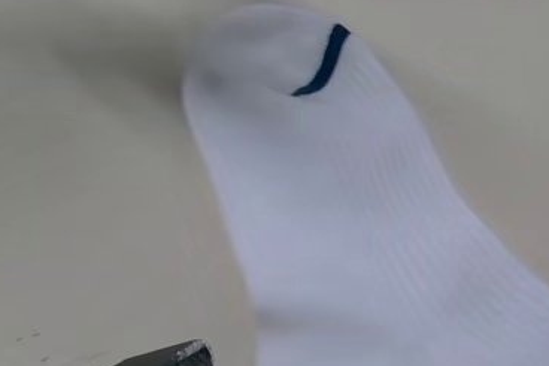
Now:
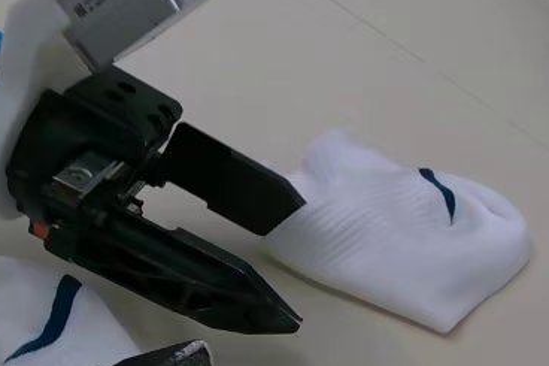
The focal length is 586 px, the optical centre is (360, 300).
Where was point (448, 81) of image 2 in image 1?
out of view
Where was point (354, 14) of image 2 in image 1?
out of view
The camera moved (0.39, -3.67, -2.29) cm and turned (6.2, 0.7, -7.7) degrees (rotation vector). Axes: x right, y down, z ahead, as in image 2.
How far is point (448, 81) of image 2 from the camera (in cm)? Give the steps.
Same point in image 1: out of view, so can't triangulate
Estimated depth: about 40.5 cm
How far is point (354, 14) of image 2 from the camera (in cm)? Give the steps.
Same point in image 1: out of view, so can't triangulate
Estimated depth: about 47.9 cm
